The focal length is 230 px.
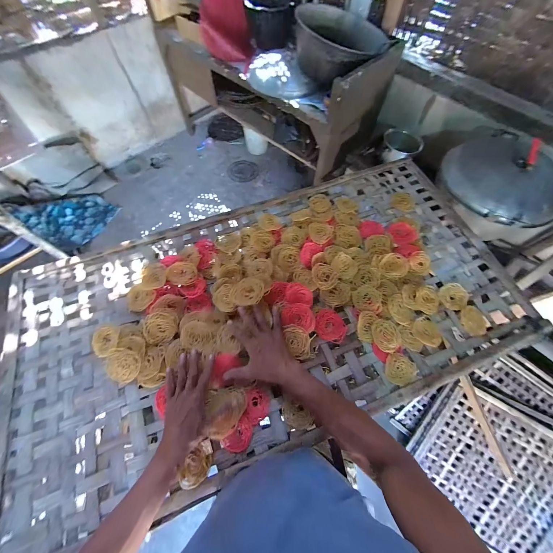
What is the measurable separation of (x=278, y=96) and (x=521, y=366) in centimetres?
158.4

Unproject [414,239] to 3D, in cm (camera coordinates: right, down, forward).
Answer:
(37.3, -10.0, 62.8)

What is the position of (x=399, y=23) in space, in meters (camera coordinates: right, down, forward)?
(0.591, -1.220, 1.124)

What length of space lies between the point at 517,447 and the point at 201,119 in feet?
8.763

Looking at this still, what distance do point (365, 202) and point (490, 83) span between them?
1.016 meters

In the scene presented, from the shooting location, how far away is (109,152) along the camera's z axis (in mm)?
1722

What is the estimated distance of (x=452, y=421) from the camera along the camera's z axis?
3.144 ft

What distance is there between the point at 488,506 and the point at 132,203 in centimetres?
253.7

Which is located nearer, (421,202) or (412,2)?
(421,202)

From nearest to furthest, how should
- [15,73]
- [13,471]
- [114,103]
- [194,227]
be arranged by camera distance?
1. [13,471]
2. [194,227]
3. [15,73]
4. [114,103]

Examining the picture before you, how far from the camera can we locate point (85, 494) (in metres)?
0.401

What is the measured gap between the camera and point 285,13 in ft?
3.936

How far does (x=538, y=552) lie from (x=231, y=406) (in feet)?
4.285

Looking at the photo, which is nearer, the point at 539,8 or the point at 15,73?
the point at 539,8

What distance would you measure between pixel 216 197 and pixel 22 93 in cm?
113.4

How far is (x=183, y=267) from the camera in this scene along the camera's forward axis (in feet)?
1.933

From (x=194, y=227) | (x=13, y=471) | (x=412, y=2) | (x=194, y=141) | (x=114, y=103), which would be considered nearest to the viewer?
(x=13, y=471)

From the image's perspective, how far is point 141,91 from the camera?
1643 mm

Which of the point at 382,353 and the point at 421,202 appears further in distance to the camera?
the point at 421,202

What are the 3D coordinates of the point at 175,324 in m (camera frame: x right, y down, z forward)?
(-0.230, 0.109, 0.532)

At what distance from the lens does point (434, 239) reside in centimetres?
64.1

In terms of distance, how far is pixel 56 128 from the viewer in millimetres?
1472

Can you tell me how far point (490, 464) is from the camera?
89.5 cm
